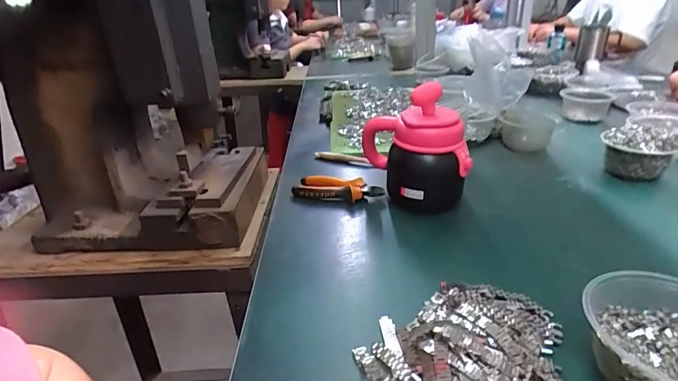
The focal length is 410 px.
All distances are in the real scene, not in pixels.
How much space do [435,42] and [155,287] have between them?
1199mm

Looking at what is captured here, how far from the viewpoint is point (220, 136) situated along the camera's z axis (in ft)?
2.008

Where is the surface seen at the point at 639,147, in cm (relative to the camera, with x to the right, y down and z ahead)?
(47.4, -6.8, 64.0)

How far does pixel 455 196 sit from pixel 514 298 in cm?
21.3

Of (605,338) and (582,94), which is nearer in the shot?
(605,338)

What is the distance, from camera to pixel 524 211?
1.896 ft

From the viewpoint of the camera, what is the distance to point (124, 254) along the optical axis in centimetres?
55.9

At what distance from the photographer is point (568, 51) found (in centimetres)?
139.8

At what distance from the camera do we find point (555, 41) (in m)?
1.220

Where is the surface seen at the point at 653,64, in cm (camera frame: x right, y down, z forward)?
(125.5, -50.1, 161.9)

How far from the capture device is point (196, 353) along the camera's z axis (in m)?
1.290

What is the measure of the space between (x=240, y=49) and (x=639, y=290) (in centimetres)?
141.2

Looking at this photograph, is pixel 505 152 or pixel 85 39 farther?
pixel 505 152

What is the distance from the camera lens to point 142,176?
0.631m

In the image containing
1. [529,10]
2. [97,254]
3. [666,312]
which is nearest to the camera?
[666,312]

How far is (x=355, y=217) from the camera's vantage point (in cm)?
62.2

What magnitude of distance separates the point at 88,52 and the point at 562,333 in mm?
635

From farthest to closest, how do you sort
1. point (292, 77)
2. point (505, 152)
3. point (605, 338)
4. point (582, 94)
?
point (292, 77) → point (582, 94) → point (505, 152) → point (605, 338)

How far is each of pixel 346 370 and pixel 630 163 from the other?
58.3 cm

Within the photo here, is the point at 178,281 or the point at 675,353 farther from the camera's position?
the point at 178,281

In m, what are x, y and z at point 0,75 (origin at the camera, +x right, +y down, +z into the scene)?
(-0.427, -0.145, 0.513)

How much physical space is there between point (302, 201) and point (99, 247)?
297mm

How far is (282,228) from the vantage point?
610mm
